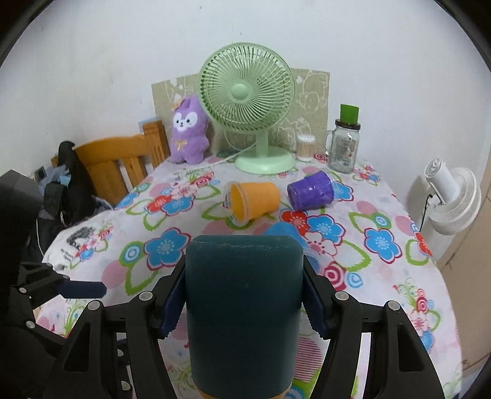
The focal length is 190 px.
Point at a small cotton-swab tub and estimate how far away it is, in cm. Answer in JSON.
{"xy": [305, 147], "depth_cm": 50.7}
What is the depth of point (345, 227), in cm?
30.1
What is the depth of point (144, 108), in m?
0.57
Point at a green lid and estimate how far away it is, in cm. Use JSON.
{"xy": [349, 114], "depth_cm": 38.1}
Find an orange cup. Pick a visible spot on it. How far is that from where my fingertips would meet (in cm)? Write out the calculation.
Where the fingertips would meet: at (245, 261), depth: about 12.9 cm
Orange cup: at (253, 199), depth: about 29.5 cm
Forward = object depth - fingertip depth = 29.5 - 12.9 = 16.6 cm
Right of the fingertips: about 1.3 cm
Down from the fingertips: about -5.2 cm
Distance = sqrt(forward^2 + right^2 + down^2) = sqrt(16.6^2 + 1.3^2 + (-5.2)^2) = 17.4 cm
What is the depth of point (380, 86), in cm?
39.3
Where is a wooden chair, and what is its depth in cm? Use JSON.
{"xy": [122, 159], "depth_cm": 66.8}
